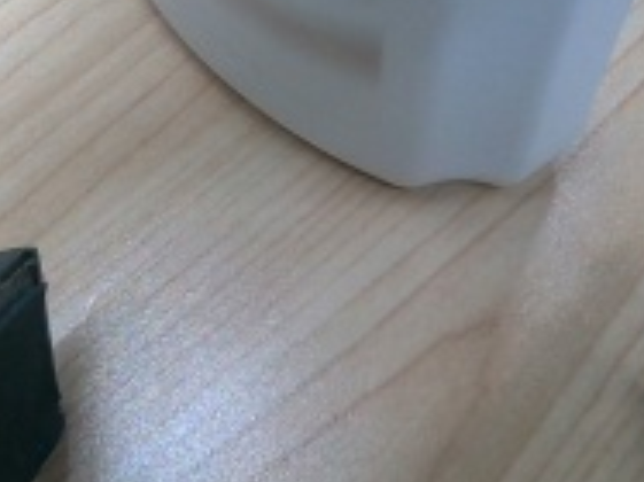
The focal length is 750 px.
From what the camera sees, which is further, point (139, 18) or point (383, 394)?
point (139, 18)

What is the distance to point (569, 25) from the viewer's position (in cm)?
9.0

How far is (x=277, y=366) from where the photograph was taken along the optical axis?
103mm

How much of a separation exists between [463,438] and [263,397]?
27 millimetres

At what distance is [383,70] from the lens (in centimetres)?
9.6

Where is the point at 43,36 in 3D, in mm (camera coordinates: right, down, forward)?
(-48, -35, 130)

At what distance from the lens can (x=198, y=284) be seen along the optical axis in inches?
4.27

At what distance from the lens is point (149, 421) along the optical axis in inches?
3.87

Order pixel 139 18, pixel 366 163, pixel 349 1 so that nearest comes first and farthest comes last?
1. pixel 349 1
2. pixel 366 163
3. pixel 139 18

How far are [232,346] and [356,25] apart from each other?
0.149 feet

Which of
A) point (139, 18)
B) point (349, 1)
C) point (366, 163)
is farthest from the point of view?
point (139, 18)

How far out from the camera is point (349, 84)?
0.102 metres

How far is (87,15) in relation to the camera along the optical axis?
0.133 meters

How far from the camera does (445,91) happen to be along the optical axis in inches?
3.79

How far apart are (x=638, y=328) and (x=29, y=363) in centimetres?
8.2

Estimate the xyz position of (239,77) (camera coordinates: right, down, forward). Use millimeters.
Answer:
(-13, -25, 119)

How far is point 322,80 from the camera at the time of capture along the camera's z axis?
0.341 feet

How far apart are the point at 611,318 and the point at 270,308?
0.162 feet

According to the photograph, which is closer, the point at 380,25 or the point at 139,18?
the point at 380,25

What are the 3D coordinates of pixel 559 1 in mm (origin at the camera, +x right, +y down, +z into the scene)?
(27, -27, 86)

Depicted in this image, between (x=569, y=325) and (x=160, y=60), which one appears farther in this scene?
(x=160, y=60)

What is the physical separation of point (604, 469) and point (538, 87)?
51mm

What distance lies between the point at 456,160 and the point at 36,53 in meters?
0.073
